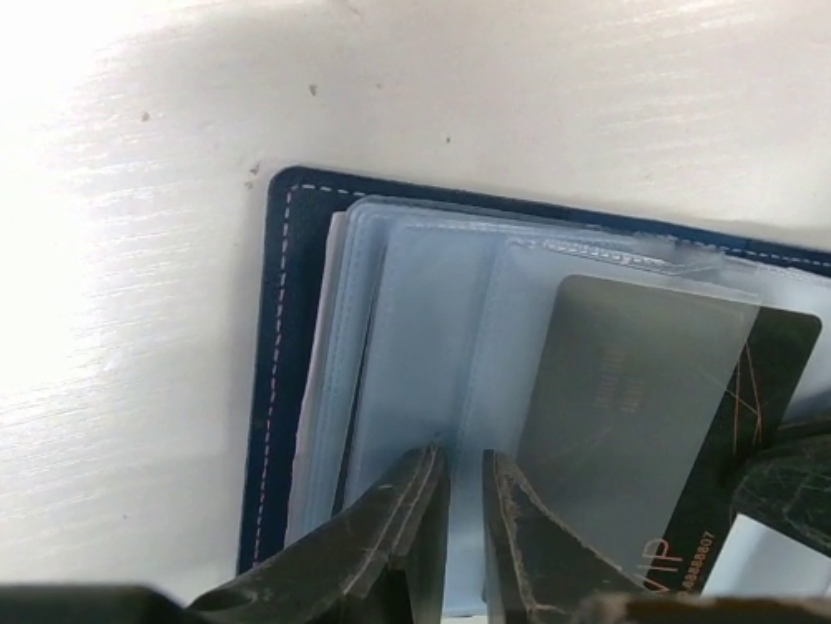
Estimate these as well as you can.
### Which way across the photo must the dark navy-blue bifold card holder at pixel (313,193) be dragged so that it reaches the black card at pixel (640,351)? Answer right or left.
Right.

### quick one: in the image, would the dark navy-blue bifold card holder at pixel (313,193) go down or up to get to the black card?
Down.

